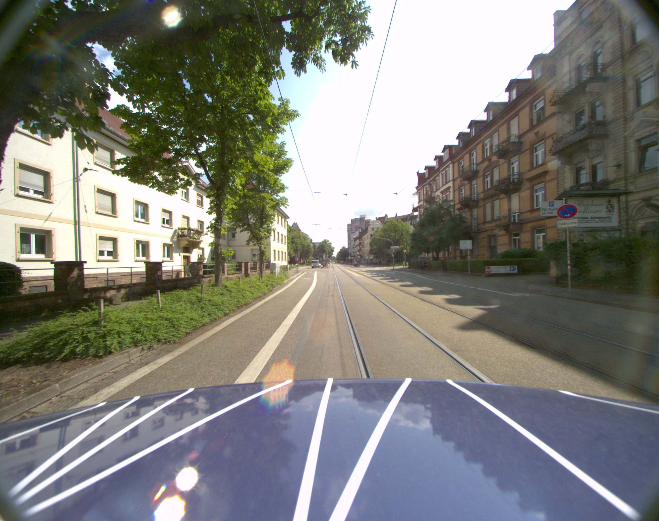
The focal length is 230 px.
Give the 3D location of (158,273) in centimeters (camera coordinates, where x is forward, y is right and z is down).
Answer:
(1136, -845, 49)

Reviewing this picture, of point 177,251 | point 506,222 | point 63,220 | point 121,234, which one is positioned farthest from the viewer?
point 506,222

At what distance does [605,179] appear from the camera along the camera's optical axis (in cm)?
1461

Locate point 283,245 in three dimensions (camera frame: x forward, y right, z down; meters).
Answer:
(40.56, -8.25, -3.06)

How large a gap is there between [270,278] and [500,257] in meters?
21.0

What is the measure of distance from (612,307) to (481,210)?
22.5m

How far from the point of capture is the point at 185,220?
76.2 ft

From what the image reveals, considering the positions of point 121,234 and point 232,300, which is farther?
point 121,234

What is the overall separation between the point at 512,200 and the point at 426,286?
16268mm

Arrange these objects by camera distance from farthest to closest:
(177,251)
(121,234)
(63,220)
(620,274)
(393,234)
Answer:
1. (393,234)
2. (177,251)
3. (121,234)
4. (63,220)
5. (620,274)

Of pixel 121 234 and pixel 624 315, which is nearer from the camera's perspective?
pixel 624 315

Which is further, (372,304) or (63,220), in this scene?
(63,220)

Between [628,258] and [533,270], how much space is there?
993 cm

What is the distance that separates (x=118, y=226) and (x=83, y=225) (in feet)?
7.43

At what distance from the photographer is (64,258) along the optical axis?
12583 millimetres

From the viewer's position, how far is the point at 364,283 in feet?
57.0

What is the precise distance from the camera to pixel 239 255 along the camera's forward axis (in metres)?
32.8

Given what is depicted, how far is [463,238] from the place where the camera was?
2660cm

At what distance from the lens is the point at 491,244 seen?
25.8 m

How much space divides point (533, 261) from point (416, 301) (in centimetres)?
1460

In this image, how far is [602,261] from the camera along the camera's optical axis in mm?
9640

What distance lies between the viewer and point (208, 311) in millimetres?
6960

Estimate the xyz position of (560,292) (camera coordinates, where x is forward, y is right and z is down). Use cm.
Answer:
(1052, 1043, 135)
